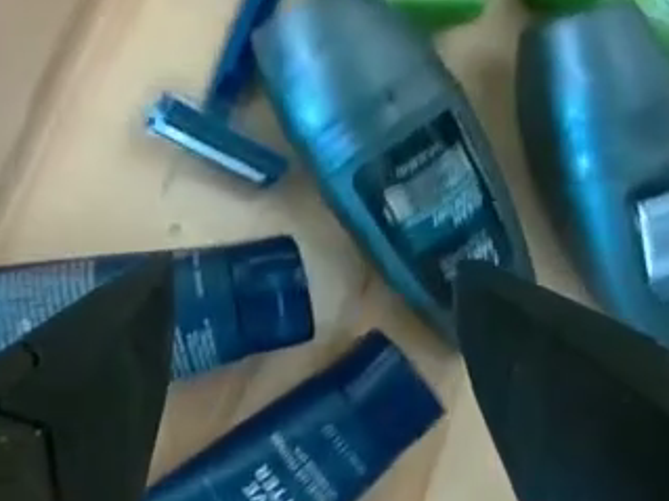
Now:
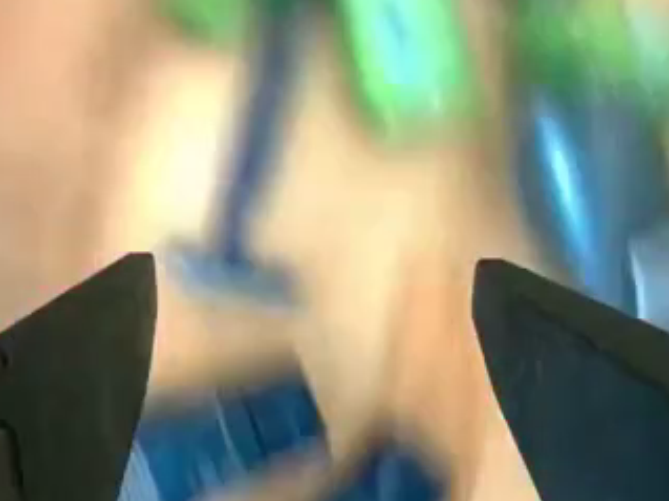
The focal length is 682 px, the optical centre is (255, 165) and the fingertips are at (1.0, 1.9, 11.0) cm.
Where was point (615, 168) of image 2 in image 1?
[628, 92]
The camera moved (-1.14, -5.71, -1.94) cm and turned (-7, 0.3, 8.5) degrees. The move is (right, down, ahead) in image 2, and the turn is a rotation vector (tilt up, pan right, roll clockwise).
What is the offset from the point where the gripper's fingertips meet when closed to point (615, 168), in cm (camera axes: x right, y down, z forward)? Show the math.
Same point in image 1: (628, 92)
Lens distortion: small
Without the rotation = (628, 92) rotated by (7, -0.3, -8.5) degrees = (612, -49)
Shift in y = -49 - 168 = -217 px
Pixels from centre = -49 - 165 = -214 px
Depth = (focal length * move down - pixels from centre * move ahead) / shift = (682 * (-5.71) - (-214) * (-1.94)) / (-217) = (-3894.22 - 415.16) / (-217) = -4309.38 / (-217) = 19.9 cm
Right of the camera = (x - centre x) * depth / focal length = (615 - 255) * 19.9 / 682 = 10.5 cm
Down from the camera = (y - centre y) * depth / focal length = (168 - 165) * 19.9 / 682 = 0.1 cm
From the fingertips = (right, down, depth) - fingertips = (10.5, 0.1, 19.9) - (1.0, 1.9, 11.0) = (9.5, -1.8, 8.9) cm
Would the fingertips close on that exact spot? no
